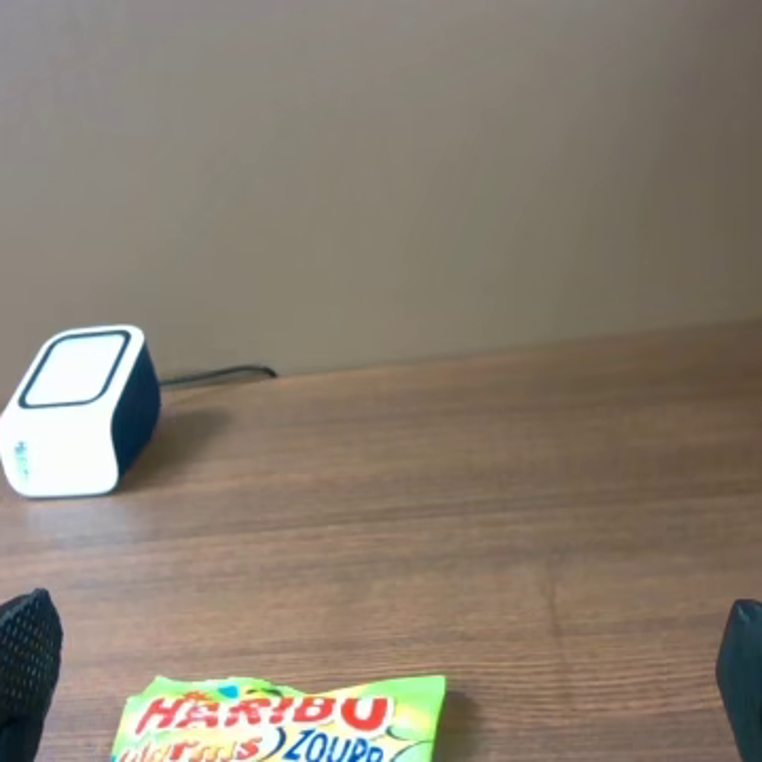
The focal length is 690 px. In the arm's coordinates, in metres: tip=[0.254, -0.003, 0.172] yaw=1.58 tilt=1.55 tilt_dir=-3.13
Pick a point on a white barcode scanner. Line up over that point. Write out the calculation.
White barcode scanner: pixel (83, 411)
Going straight down, the gripper lands: below the picture
Error right in the picture ≈ -0.234 m
Error up in the picture ≈ 0.354 m
Picture right, in the arm's axes = (cos(yaw), sin(yaw)) = (cos(1.58), sin(1.58)) = (-0.009, 1.000)
Picture up, in the arm's axes = (-sin(yaw), cos(yaw)) = (-1.000, -0.009)
Move = error right × picture right + error up × picture up = -0.234 × (-0.009, 1.000) + 0.354 × (-1.000, -0.009) = (-0.352, -0.237) m
Goal = tip + move = (0.254, -0.003) + (-0.352, -0.237) = (-0.098, -0.240) m
Length of the move = √((-0.352)² + (-0.237)²) = 0.424 m
Lined up before the move (within 0.02 m)? 0.424 ≥ 0.02, so no
